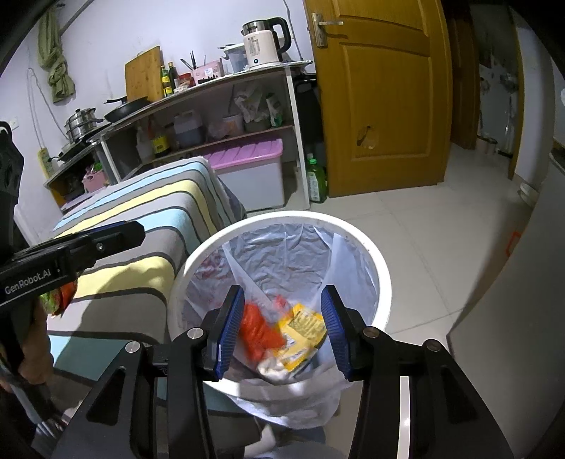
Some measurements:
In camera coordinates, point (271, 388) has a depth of 13.4 centimeters.
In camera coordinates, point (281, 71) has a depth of 71.2 centimeters.
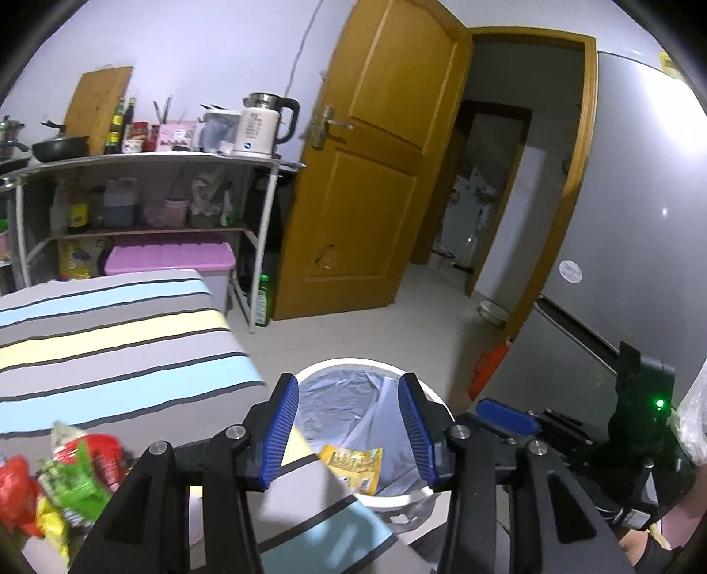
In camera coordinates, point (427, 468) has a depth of 6.9 centimeters.
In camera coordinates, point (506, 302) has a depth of 223.6 centimeters.
